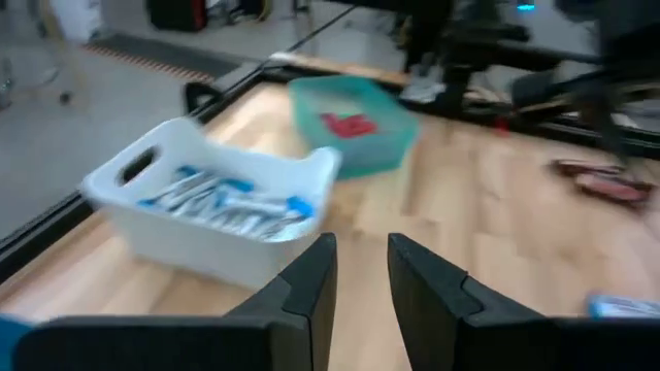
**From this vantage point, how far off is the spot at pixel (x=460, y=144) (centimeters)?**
53.0 centimeters

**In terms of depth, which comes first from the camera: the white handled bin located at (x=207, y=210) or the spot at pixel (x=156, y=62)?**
The white handled bin located at (x=207, y=210)

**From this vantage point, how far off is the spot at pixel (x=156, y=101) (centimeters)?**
229.6 centimeters

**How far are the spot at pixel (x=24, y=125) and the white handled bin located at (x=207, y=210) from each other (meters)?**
2.368 meters

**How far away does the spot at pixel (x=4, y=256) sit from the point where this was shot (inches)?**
11.4 inches

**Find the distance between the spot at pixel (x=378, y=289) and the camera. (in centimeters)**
31.2 centimeters

